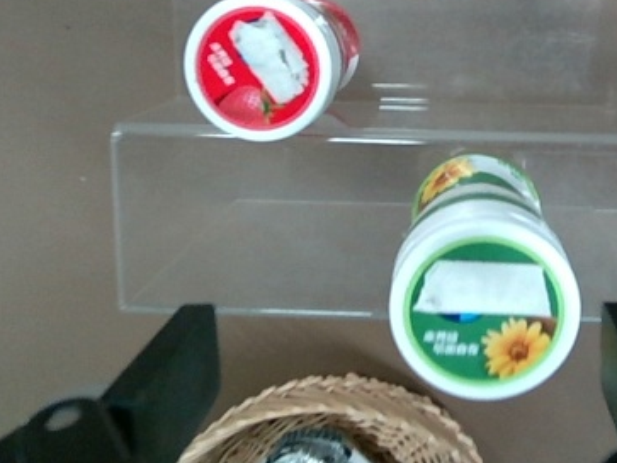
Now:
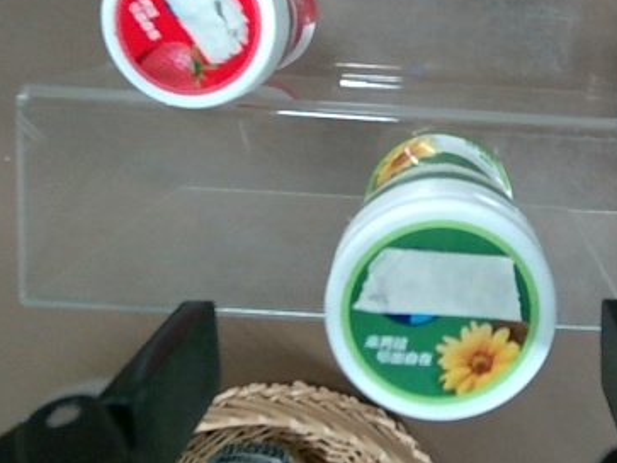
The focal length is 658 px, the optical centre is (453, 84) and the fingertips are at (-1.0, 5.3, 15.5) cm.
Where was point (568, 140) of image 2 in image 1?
[588, 155]
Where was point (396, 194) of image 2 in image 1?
[443, 215]
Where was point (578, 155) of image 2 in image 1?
[597, 168]
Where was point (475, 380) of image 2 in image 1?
[514, 366]
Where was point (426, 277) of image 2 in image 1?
[472, 283]
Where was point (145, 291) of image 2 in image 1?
[223, 297]
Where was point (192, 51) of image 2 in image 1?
[262, 93]
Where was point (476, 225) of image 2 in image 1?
[511, 239]
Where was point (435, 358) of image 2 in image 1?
[481, 348]
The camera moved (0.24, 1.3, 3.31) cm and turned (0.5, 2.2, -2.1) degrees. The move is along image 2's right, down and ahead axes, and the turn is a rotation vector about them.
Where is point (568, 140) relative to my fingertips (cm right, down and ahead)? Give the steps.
Match in image 1: (588, 155)
Lens distortion: small
Without the rotation = (588, 155) rotated by (-0.5, -2.2, 2.1) degrees = (559, 165)
Disparity in y = 165 - 140 = 25 px
Pixels from centre = 165 - 84 = 81 px
Depth = (focal length * move down - pixels from centre * move ahead) / disparity = (658 * 1.3 - 81 * 3.31) / 25 = (855.4 - 268.11) / 25 = 587.29 / 25 = 23.5 cm
Right of the camera = (x - centre x) * depth / focal length = (568 - 453) * 23.5 / 658 = 4.1 cm
Down from the camera = (y - centre y) * depth / focal length = (140 - 84) * 23.5 / 658 = 2.0 cm
From the fingertips = (right, down, depth) - fingertips = (4.1, 2.0, 23.5) - (-1.0, 5.3, 15.5) = (5.1, -3.3, 8.0) cm
Would the fingertips close on that exact spot? no
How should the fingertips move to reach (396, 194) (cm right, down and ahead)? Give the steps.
Match in image 1: (443, 215)
Lens distortion: small
Without the rotation = (443, 215) rotated by (-0.5, -2.2, 2.1) degrees = (413, 220)
Disparity in y = 220 - 194 = 26 px
Pixels from centre = 220 - 84 = 136 px
Depth = (focal length * move down - pixels from centre * move ahead) / disparity = (658 * 1.3 - 136 * 3.31) / 26 = (855.4 - 450.16) / 26 = 405.24 / 26 = 15.6 cm
Right of the camera = (x - centre x) * depth / focal length = (396 - 453) * 15.6 / 658 = -1.4 cm
Down from the camera = (y - centre y) * depth / focal length = (194 - 84) * 15.6 / 658 = 2.6 cm
From the fingertips = (right, down, depth) - fingertips = (-1.4, 2.6, 15.6) - (-1.0, 5.3, 15.5) = (-0.4, -2.7, 0.1) cm
Would the fingertips close on that exact spot? no
